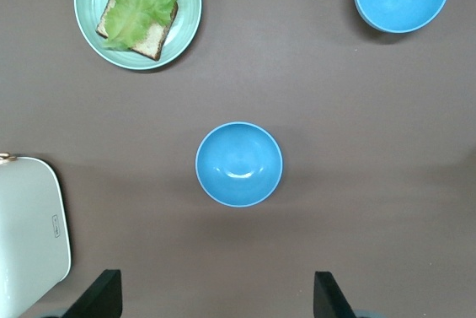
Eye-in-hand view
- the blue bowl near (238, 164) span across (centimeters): 13.6
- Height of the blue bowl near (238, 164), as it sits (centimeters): 4.4
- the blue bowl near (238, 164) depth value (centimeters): 54.7
